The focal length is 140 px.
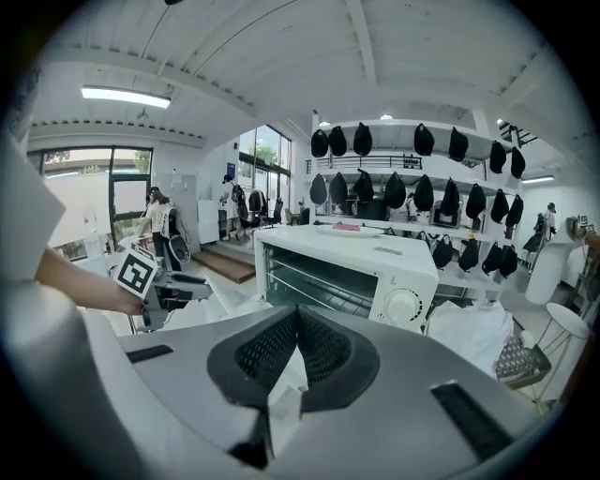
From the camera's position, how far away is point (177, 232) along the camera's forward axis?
1868 millimetres

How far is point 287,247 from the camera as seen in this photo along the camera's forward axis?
323 millimetres

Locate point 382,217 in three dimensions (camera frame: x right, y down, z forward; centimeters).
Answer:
(73.5, -17.2, 114.4)

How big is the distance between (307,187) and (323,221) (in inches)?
246.73

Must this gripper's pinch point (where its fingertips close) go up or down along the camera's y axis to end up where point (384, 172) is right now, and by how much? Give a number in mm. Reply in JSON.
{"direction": "up", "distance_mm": 556}

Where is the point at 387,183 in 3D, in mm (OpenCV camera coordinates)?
(663, -402, 935)

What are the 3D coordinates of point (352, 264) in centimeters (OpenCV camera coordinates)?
(8.4, 4.5, 21.5)

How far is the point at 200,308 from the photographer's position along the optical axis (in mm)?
1298

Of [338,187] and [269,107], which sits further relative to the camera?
[269,107]

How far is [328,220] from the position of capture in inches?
48.75

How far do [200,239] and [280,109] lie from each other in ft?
10.258

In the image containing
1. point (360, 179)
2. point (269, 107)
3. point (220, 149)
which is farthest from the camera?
point (220, 149)

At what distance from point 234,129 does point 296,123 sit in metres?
3.867

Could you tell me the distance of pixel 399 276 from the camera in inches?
6.52

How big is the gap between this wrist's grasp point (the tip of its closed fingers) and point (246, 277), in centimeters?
216.9

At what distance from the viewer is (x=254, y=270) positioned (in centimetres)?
218.0

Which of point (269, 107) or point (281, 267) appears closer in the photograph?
point (281, 267)

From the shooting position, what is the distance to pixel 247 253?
2.674m

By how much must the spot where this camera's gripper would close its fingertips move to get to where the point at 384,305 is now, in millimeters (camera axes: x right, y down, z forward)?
(134, 50, 75)

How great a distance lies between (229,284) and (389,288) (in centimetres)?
218.9

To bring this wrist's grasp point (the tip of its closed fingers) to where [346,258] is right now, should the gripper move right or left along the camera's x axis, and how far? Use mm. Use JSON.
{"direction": "right", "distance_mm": 82}

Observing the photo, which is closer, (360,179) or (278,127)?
(360,179)

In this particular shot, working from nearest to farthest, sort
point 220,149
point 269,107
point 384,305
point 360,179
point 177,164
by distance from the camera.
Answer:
point 384,305 → point 360,179 → point 269,107 → point 177,164 → point 220,149

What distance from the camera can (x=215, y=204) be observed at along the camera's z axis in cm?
309.0

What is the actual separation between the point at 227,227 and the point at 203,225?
2.291 feet

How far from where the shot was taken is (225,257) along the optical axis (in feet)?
8.409

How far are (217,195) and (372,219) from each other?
12.342 feet
